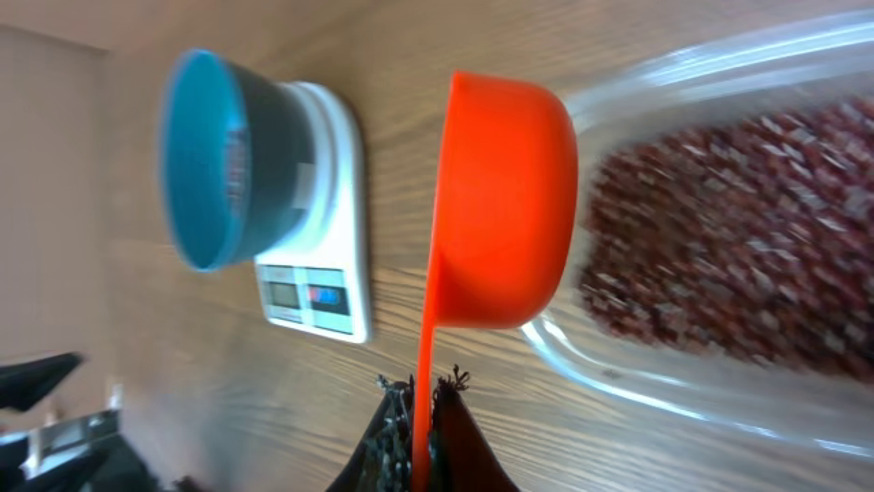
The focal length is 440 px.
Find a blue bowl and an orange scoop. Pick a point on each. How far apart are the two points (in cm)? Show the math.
Blue bowl: pixel (228, 155), depth ≈ 41.6 cm
Orange scoop: pixel (505, 200), depth ≈ 9.8 cm
Difference across the image ≈ 22.2 cm
Depth difference = 41.6 − 9.8 = 31.8 cm
Straight-line distance = √(difference across the image² + depth difference²) = √(22.2² + 31.8²) = 38.8 cm
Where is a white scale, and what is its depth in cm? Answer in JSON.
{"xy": [310, 271], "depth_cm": 38.5}
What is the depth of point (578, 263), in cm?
21.0
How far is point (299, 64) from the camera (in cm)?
42.0
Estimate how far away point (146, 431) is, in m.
0.827
